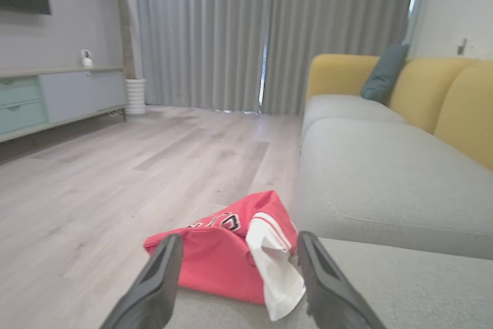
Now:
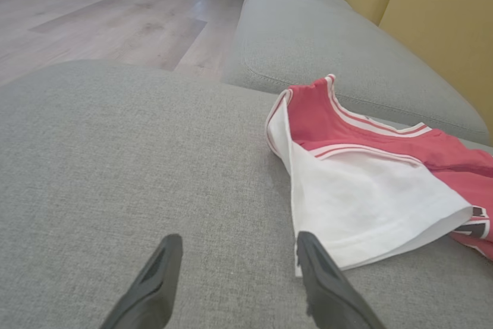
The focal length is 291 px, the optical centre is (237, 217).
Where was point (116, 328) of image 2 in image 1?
on the gripper
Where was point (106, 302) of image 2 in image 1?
out of view
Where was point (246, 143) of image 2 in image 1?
hidden
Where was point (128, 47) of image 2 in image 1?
[209, 175]
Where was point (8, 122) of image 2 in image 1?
[190, 313]
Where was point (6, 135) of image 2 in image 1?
[193, 327]
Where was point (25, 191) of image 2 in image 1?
out of view
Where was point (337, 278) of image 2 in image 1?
on the gripper
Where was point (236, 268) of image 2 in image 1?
out of view
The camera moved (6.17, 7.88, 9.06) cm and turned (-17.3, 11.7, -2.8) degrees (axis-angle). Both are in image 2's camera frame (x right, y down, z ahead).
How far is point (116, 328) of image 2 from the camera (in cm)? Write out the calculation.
Same point in image 1: it moves with the camera, so can't triangulate
Depth ≈ 6.8 cm
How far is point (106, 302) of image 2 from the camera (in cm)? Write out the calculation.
Same point in image 1: out of view, so can't triangulate
Depth ≈ 13.5 cm
